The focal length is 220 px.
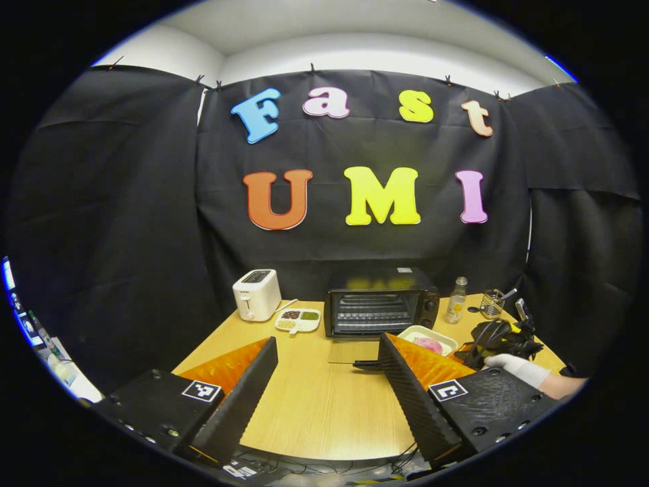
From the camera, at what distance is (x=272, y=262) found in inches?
39.66

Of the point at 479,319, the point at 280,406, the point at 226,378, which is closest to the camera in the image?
the point at 226,378

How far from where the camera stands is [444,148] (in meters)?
0.908

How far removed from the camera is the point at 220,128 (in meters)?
0.890

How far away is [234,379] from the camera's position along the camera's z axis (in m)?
0.084

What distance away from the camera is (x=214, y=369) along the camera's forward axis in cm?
9.0

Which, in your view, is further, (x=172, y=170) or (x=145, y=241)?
(x=172, y=170)

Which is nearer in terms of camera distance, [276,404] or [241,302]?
[276,404]

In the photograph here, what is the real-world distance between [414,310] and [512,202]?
94.6cm

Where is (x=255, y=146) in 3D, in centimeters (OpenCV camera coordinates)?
(-35.3, -56.2, 96.3)

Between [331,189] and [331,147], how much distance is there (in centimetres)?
24.6

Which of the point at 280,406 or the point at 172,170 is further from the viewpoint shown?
the point at 172,170

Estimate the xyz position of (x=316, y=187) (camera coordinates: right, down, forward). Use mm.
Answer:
(-41, -301, 996)

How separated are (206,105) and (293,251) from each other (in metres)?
1.087

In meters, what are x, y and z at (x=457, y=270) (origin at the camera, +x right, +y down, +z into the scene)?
(0.680, 0.157, 0.951)

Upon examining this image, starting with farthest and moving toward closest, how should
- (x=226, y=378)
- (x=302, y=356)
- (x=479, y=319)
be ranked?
1. (x=479, y=319)
2. (x=302, y=356)
3. (x=226, y=378)

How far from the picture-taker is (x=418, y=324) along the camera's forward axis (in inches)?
23.47

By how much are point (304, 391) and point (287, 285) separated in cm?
63.8

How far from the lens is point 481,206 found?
2.948 feet

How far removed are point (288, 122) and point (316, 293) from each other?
991 mm

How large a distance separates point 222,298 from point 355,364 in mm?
845

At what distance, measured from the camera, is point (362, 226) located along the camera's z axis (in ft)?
3.275

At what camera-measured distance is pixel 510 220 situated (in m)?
0.868
